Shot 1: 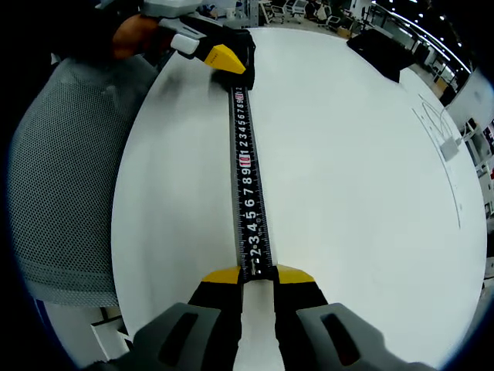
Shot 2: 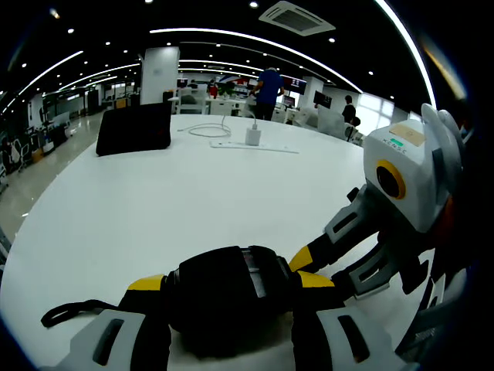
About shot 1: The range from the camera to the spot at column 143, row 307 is 0.108 m.
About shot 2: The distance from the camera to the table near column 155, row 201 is 0.231 m.
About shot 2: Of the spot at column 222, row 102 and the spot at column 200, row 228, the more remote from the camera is the spot at column 222, row 102.
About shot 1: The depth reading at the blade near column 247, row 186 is 0.138 m.
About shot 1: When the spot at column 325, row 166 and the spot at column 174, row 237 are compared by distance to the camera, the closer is the spot at column 174, row 237.
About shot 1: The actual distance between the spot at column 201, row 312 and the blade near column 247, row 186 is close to 0.103 m.
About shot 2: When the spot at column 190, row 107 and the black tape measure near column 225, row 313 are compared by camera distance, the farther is the spot at column 190, row 107.
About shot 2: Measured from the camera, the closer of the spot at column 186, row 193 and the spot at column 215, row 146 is the spot at column 186, row 193.
